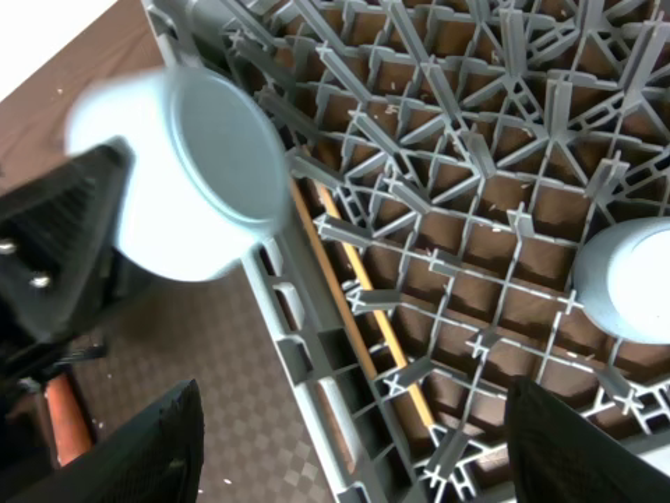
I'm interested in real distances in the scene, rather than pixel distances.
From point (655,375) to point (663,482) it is 28 cm.
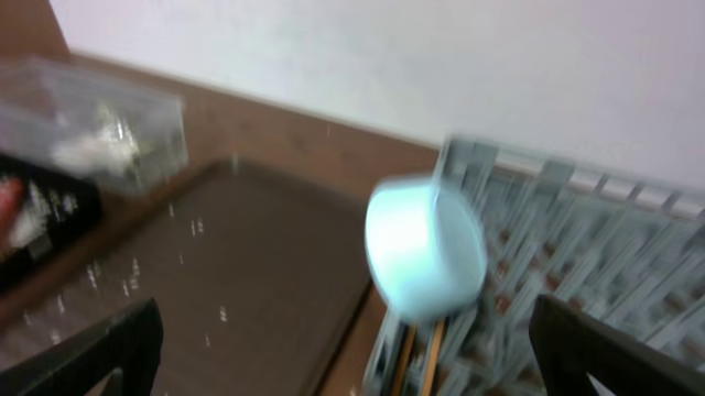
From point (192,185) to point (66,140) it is 16 cm.
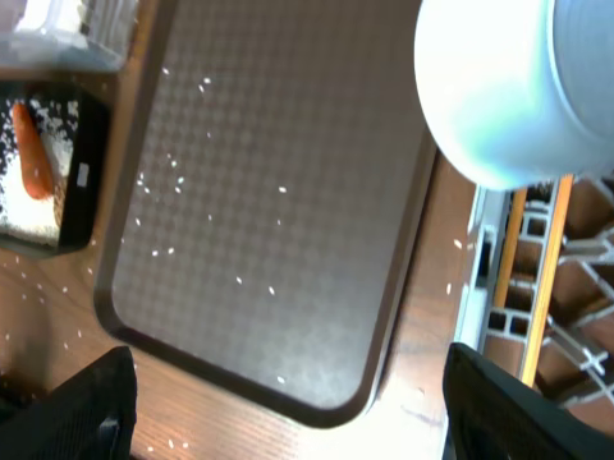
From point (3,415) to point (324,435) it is 35 cm.
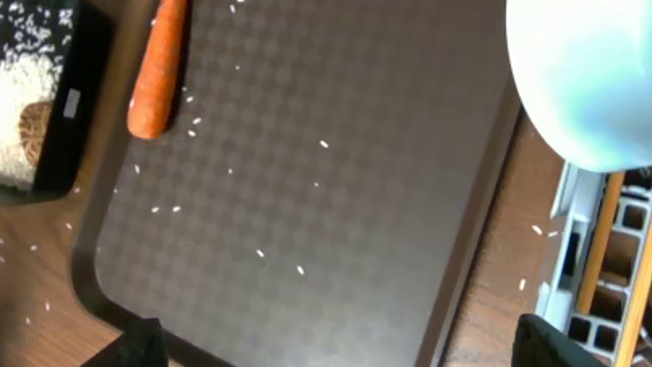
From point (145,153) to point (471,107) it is 26 cm.
